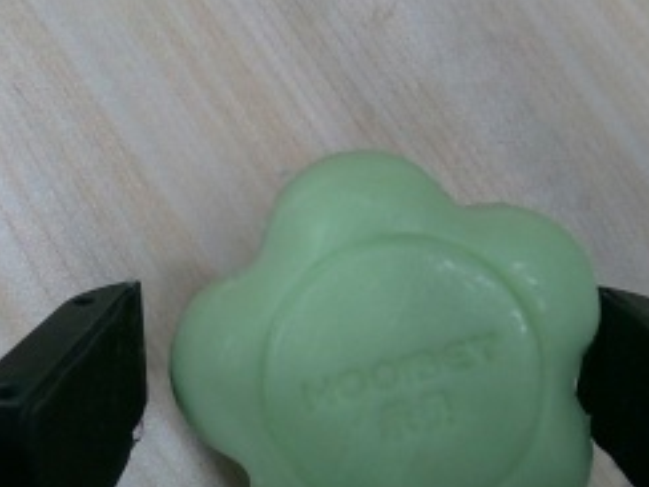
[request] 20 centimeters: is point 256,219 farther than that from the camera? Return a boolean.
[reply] False
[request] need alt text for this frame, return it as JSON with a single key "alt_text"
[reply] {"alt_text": "A green flower-shaped object with embossed lettering between two black gripper fingers, over a light wood-grain surface"}
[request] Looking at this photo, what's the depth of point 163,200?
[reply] 11 centimeters.
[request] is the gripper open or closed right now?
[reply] open, fingers apart
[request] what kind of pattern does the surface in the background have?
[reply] It has a light wood-grain pattern with streaks running diagonally.
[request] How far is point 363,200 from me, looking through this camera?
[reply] 8 centimeters.
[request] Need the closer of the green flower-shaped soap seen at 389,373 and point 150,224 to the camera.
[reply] The green flower-shaped soap seen at 389,373.
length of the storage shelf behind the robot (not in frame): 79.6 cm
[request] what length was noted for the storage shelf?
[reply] 79.6 cm
